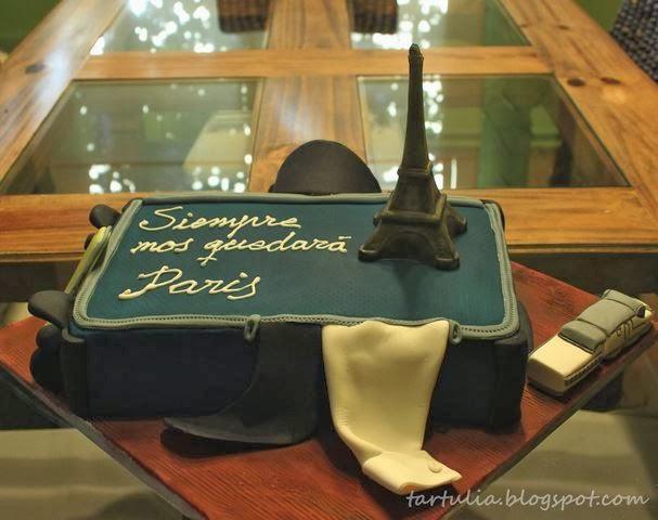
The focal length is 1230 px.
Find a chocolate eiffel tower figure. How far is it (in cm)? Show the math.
Pixel: (415, 196)
Edge pixels: (415, 44), (415, 259)
Apparent size = 259 − 44 = 215 px
Physical size ≈ 16.4 cm
Depth = focal length × physical size / apparent size = 1230 × 16.4 / 215 = 93.8 cm
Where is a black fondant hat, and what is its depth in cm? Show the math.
Pixel: (324, 171)
Edge pixels: (279, 170), (372, 172)
Apparent size = √((372 − 279)² + (172 − 170)²) = 93 px
Physical size ≈ 8.6 cm
Depth = focal length × physical size / apparent size = 1230 × 8.6 / 93 = 113.7 cm
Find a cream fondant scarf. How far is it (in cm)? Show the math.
Pixel: (387, 399)
Edge pixels: (370, 321), (407, 492)
Apparent size = √((407 − 370)² + (492 − 321)²) = 175 px
Physical size ≈ 12.3 cm
Depth = focal length × physical size / apparent size = 1230 × 12.3 / 175 = 86.5 cm
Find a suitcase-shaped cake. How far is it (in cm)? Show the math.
Pixel: (295, 309)
Edge pixels: (35, 313), (516, 300)
Apparent size = √((516 − 35)² + (313 − 300)²) = 481 px
Physical size ≈ 35.1 cm
Depth = focal length × physical size / apparent size = 1230 × 35.1 / 481 = 89.8 cm
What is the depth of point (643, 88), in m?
1.536
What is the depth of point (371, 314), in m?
0.878
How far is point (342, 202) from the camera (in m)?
1.015
